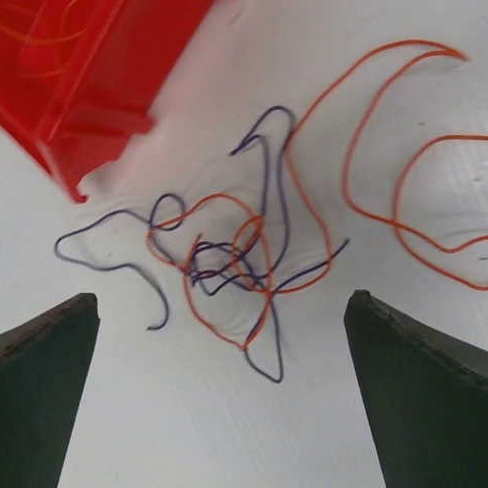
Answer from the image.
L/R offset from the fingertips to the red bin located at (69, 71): left by 65 mm
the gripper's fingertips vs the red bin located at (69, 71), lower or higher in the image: lower
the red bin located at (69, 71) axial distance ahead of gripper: 95 mm
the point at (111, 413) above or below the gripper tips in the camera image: below
